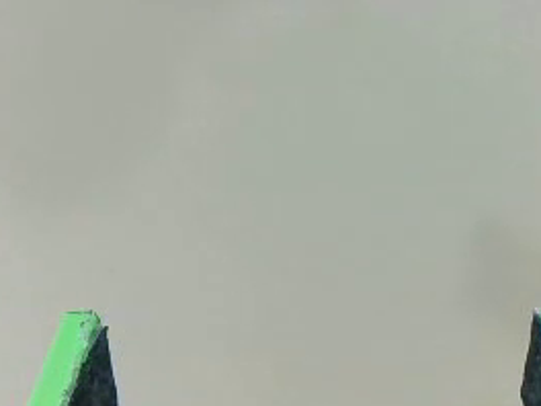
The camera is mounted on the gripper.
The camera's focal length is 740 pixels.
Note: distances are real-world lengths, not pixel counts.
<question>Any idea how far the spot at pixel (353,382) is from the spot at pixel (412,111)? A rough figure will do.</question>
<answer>They're about 0.15m apart.</answer>
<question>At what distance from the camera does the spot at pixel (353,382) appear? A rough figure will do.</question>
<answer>The camera is 0.39m from the spot at pixel (353,382).</answer>
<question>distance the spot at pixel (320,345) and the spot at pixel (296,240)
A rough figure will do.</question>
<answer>I get 0.06m.</answer>
